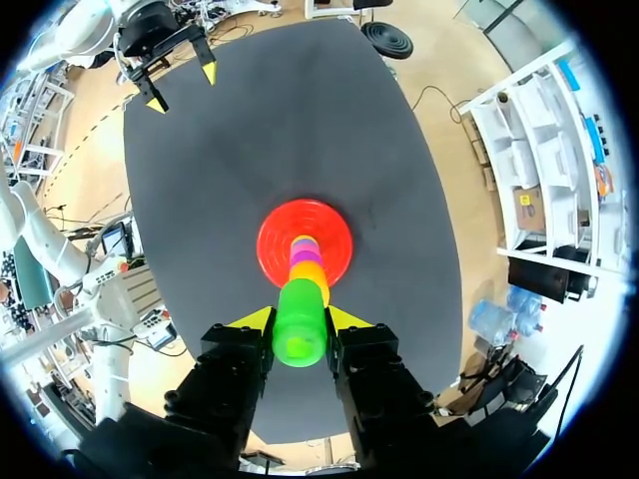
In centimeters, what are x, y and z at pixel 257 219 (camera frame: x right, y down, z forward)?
(-9.3, -2.6, 38.3)

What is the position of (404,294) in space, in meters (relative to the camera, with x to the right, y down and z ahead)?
(0.204, 0.129, 0.396)

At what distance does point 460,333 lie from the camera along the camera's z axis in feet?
1.329

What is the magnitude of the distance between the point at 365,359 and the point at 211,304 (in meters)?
0.403

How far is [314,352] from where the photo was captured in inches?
3.69

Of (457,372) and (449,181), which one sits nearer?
(457,372)

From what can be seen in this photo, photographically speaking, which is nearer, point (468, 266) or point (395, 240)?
point (395, 240)

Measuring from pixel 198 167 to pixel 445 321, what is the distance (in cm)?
66.1

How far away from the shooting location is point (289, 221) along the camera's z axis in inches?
14.30

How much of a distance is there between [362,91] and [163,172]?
1.528 feet

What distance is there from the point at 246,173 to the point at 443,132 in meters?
1.427

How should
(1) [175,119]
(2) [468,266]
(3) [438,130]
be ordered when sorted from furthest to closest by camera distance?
(2) [468,266], (3) [438,130], (1) [175,119]

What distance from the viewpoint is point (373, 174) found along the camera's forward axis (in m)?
0.379

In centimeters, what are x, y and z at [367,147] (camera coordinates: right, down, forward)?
(11.7, -16.7, 37.5)

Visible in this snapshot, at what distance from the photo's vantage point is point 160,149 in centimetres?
36.7

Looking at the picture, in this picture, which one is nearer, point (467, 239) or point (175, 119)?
point (175, 119)

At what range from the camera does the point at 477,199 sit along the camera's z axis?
1.162m

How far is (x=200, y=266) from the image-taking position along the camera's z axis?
38.8cm

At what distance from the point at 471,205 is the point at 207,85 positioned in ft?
5.339

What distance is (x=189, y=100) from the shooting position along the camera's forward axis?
35.9 cm

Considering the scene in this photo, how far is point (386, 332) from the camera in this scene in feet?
0.286

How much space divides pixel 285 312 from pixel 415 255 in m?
0.369

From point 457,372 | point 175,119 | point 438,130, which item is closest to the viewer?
point 175,119
